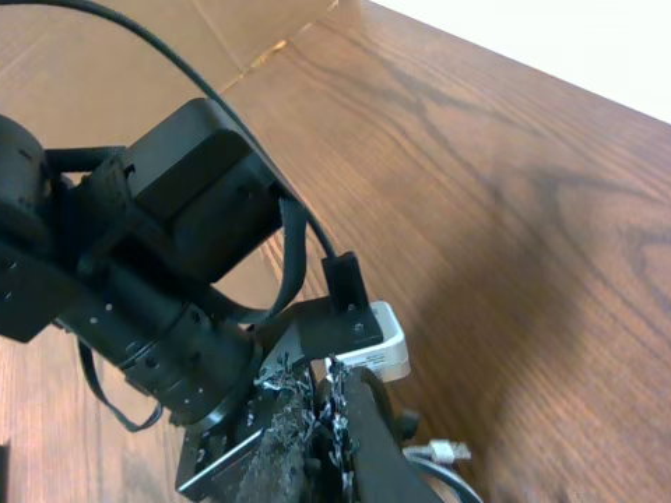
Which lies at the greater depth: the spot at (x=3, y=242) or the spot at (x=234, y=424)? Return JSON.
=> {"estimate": "spot at (x=234, y=424)"}
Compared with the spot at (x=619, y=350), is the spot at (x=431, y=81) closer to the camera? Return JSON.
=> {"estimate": false}
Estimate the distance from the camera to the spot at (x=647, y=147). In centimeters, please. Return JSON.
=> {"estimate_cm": 38.2}
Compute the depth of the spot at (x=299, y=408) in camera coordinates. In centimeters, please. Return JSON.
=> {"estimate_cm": 8.2}
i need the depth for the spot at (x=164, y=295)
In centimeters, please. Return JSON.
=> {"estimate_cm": 20.6}
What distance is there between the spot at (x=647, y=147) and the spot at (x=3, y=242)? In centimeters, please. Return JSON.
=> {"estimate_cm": 44.4}
